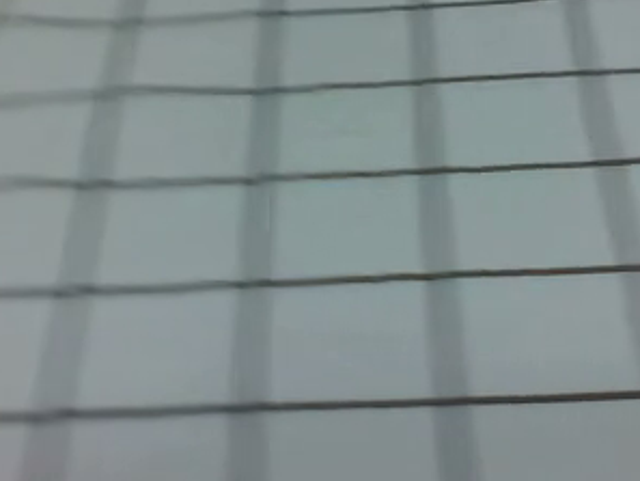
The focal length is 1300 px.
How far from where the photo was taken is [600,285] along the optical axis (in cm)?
32.7

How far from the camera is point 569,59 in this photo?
1.281ft

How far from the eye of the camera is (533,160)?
1.183ft

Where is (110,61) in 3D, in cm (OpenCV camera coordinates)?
(-6.5, -5.6, 40.6)

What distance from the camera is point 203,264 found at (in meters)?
0.34

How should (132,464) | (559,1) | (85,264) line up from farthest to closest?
(559,1), (85,264), (132,464)

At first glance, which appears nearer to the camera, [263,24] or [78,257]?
[78,257]

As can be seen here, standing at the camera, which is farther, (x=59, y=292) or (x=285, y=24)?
(x=285, y=24)

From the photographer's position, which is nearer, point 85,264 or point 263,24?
point 85,264

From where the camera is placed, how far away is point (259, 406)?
1.020ft

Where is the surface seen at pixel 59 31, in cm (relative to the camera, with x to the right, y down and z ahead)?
(-8.4, -6.7, 41.8)

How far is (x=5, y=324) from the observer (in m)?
0.34

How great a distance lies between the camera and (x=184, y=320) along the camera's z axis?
1.084ft

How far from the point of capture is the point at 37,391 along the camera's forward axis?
319 mm

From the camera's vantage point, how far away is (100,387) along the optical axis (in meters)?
0.32

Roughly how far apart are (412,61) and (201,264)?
0.10 metres

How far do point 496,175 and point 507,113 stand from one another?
1.05 inches

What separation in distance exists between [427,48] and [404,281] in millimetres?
96

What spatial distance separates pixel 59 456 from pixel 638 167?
6.71 inches

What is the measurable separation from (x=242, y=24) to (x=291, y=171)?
72 millimetres

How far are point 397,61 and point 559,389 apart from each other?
0.426 ft

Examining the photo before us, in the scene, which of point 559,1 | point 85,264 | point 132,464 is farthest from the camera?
point 559,1

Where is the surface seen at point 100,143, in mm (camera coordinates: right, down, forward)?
(-64, -28, 380)
